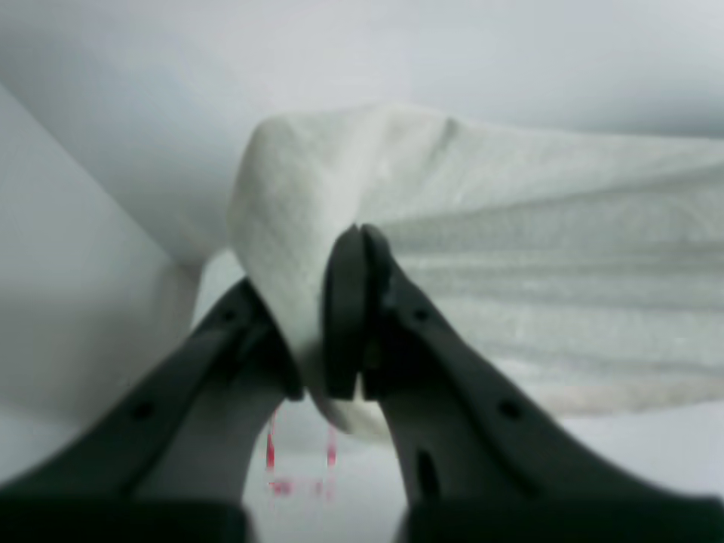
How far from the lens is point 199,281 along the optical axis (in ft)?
2.443

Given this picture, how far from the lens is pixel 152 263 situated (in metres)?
0.652

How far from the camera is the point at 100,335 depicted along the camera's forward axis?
565 mm

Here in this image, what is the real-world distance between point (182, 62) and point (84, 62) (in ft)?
0.357

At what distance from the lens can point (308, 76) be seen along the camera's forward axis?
17.74 inches

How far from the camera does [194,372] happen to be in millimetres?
69

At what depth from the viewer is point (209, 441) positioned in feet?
0.227

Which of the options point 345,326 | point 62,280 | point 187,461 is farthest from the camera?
point 62,280

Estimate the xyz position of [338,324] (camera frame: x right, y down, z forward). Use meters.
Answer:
(-0.006, 0.012, 0.094)

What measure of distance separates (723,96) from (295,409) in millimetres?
620

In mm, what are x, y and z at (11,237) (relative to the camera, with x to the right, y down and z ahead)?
(-417, -40, 453)

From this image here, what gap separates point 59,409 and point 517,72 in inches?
27.43

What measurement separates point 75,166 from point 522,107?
578 mm

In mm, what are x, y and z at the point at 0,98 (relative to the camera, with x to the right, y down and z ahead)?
(-419, -201, 440)

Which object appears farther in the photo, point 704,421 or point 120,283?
point 120,283

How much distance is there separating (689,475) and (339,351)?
45.4cm

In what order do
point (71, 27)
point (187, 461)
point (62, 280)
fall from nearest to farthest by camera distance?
1. point (187, 461)
2. point (71, 27)
3. point (62, 280)

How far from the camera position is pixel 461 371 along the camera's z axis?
0.236 ft

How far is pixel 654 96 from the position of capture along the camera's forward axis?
0.490 meters

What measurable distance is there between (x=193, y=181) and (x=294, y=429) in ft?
1.198

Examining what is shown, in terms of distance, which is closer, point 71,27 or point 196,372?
point 196,372

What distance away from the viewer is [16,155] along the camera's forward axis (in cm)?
45.6

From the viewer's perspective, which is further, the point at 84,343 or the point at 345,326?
the point at 84,343
